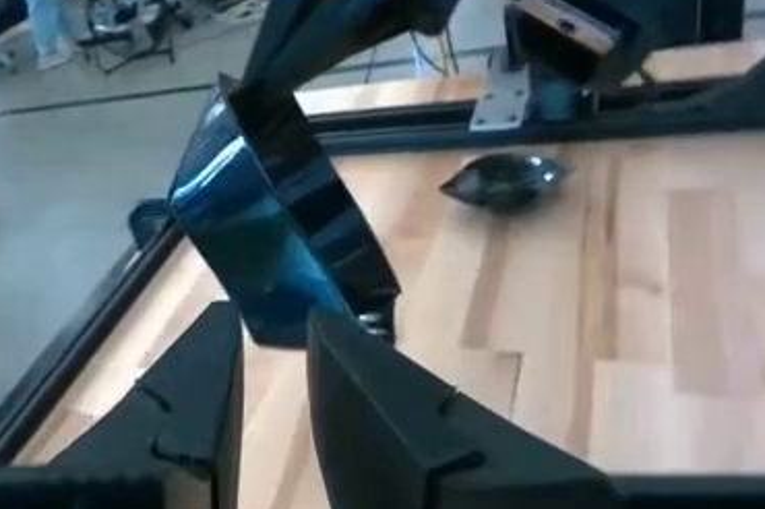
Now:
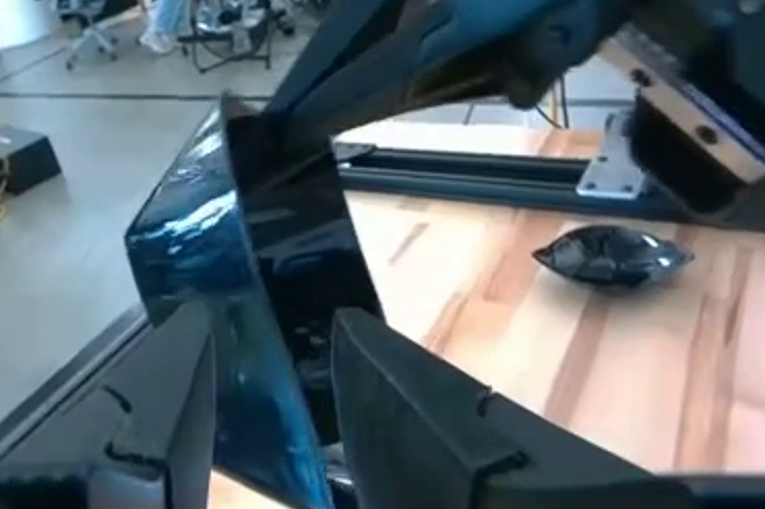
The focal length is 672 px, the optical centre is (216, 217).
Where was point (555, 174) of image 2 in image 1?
[450, 116]
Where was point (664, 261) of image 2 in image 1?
[549, 176]
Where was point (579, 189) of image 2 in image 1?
[472, 126]
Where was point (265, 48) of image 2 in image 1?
[167, 42]
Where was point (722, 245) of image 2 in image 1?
[596, 157]
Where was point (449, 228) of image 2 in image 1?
[365, 179]
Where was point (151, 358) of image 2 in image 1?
on the gripper
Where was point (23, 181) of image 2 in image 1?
out of view
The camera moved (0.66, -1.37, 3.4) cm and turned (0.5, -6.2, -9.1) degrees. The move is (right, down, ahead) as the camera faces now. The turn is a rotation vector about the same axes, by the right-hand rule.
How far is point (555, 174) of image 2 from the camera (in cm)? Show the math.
Match in image 1: (450, 116)
Lens distortion: small
With the camera's turn undone = (450, 116) rotated by (-0.5, 6.2, 9.1) degrees = (548, 163)
Parallax in y = 163 - 174 = -11 px
Pixels from centre = 163 - 217 = -54 px
Depth = (focal length · move down - pixels from centre · move ahead) / parallax = (672 · (-1.37) - (-54) · 3.4) / (-11) = (-920.64 - (-183.6)) / (-11) = -737.04 / (-11) = 67.0 cm
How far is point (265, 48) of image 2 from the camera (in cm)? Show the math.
Match in image 1: (167, 42)
Lens distortion: small
With the camera's turn undone = (167, 42) rotated by (-0.5, 6.2, 9.1) degrees = (267, 48)
Parallax in x = 267 - 265 = 2 px, too small to triangulate
Depth by eye ≈ 448.0 cm
